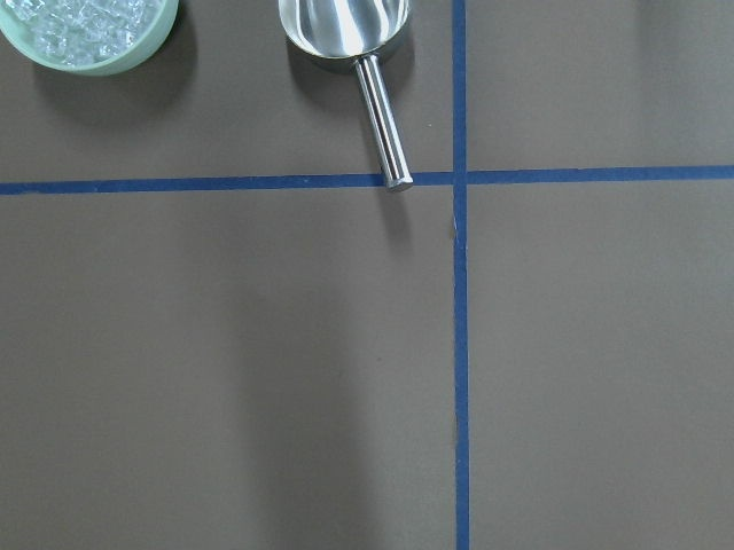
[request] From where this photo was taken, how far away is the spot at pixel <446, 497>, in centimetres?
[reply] That's 40.3 centimetres.
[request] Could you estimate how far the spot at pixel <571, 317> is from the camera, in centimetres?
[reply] Around 39.7 centimetres.
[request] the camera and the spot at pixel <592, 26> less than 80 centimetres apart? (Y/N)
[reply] Y
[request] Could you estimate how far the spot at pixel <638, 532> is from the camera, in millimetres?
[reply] Somewhere near 393 millimetres.
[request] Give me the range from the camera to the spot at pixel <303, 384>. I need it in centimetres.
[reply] The depth is 41.0 centimetres.
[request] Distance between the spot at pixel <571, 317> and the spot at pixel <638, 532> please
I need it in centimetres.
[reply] Somewhere around 16.7 centimetres.
